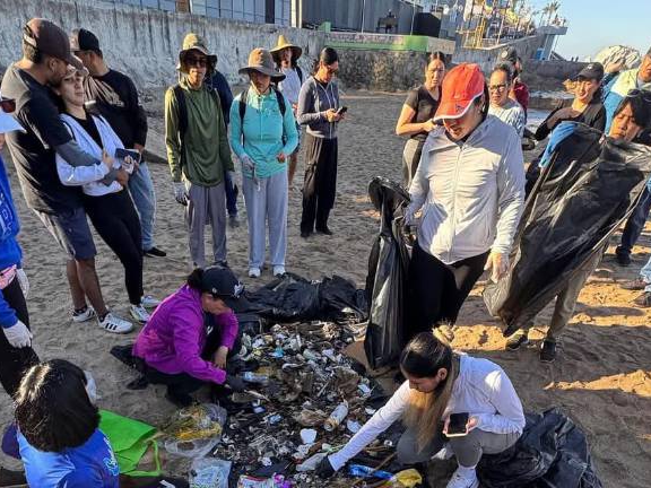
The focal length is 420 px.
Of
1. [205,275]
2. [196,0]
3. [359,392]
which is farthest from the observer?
[196,0]

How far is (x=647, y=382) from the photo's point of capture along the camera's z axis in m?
3.37

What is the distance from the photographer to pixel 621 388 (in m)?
3.30

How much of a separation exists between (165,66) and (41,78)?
1558cm

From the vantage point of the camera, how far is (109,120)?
3816 mm

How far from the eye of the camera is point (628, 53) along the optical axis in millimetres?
5200

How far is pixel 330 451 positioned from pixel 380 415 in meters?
0.54

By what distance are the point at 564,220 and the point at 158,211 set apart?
5.22 m

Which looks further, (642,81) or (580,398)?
(642,81)

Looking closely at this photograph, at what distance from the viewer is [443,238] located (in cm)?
268

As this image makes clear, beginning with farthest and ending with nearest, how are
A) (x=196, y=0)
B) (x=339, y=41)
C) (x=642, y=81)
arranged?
(x=339, y=41) → (x=196, y=0) → (x=642, y=81)

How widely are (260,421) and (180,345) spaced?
2.49ft

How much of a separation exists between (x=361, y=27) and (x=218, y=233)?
37413 millimetres

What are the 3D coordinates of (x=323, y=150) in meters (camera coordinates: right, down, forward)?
(-0.03, -1.15, 5.20)

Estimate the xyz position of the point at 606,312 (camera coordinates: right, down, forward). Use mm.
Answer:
(2849, 695, 4343)

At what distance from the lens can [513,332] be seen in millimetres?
3487

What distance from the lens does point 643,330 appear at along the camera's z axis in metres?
4.06

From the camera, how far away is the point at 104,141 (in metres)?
3.05

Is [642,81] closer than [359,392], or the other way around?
[359,392]

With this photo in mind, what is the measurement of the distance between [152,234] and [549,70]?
45281 millimetres

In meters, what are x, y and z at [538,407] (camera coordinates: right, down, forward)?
(1.54, 1.19, 3.09)

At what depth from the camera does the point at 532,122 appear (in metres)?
20.2

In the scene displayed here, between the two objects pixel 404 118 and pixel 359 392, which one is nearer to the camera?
pixel 359 392
